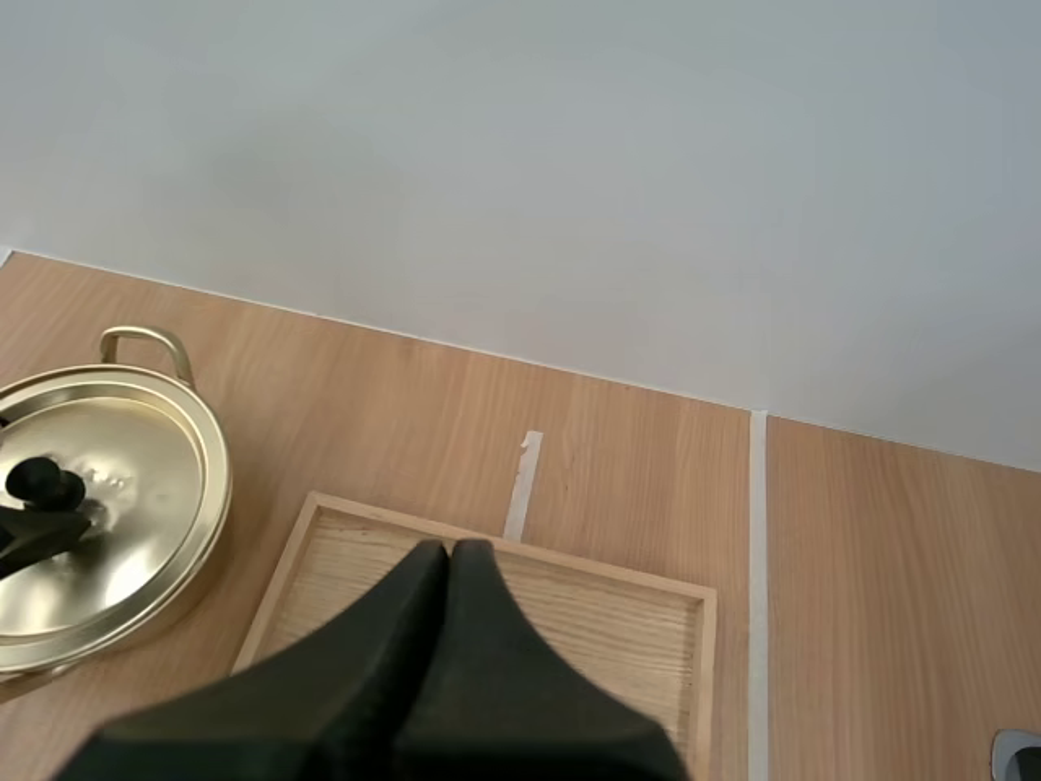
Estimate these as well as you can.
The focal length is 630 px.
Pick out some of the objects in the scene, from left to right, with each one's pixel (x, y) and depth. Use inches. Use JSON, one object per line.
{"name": "gold pot lid", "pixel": [150, 458], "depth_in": 13.8}
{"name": "wooden tray", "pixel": [646, 640], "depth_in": 14.9}

